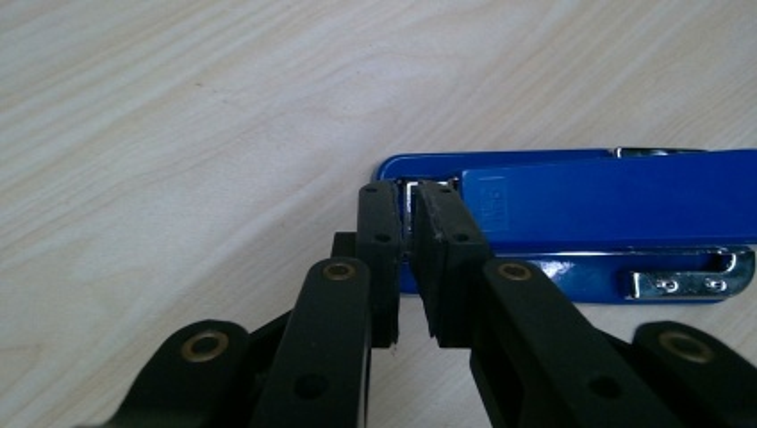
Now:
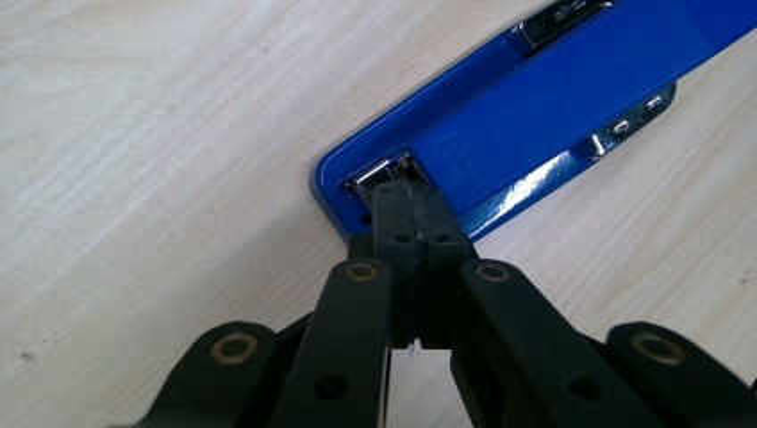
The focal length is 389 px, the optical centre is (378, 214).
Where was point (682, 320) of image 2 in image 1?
out of view
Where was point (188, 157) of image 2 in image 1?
[498, 132]
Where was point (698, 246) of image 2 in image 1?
out of view
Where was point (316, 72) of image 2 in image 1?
[591, 72]
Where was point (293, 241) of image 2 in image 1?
hidden
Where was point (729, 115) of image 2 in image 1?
out of view
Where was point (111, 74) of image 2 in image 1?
[442, 66]
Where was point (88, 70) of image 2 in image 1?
[426, 63]
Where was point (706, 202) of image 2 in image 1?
out of view
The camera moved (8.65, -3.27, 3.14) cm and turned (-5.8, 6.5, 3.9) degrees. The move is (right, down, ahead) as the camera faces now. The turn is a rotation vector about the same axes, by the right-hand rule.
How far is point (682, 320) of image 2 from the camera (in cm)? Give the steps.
In image 1: out of view, so can't triangulate
Depth by eye ≈ 14.8 cm
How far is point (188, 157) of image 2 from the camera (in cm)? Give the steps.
In image 1: (498, 132)
Lens distortion: small
Corrected for the turn = (498, 132) rotated by (5.8, -6.5, -3.9) degrees = (447, 86)
Shift in x = 447 - 188 = 259 px
Pixels from centre = 447 - 378 = 69 px
Depth = (focal length * move right - pixels from centre * move ahead) / shift = (389 * 8.65 - 69 * 3.14) / 259 = (3364.85 - 216.66) / 259 = 3148.19 / 259 = 12.2 cm
